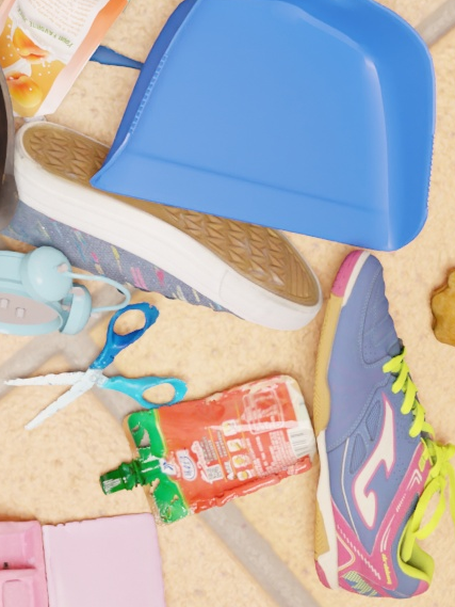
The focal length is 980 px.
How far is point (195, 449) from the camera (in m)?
0.667
